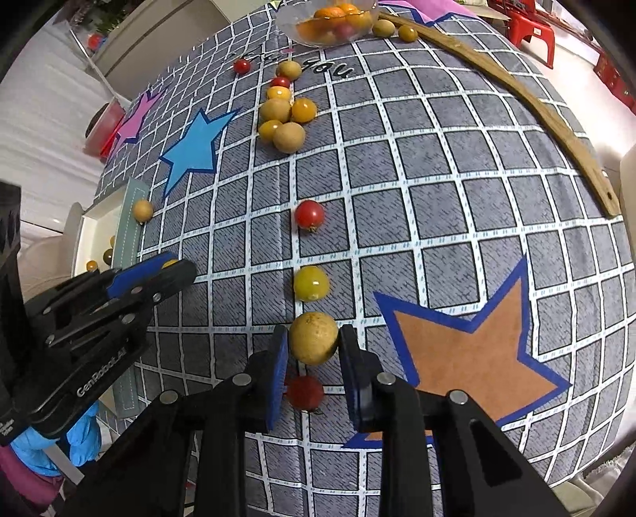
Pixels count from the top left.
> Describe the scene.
Black robot grippers reach over a table covered with a dark cloth with a white grid pattern. Small red, yellow and tan round items are scattered on it, along with colourful star shapes and a long wooden stick. A clear bowl sits at the far edge and a pale tray is on the left.
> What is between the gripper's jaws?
A tan, round, potato-like item
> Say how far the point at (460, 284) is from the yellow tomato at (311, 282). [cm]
about 9.0 centimetres
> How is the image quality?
The scene is brightly lit and mostly sharp, with wide-angle distortion.
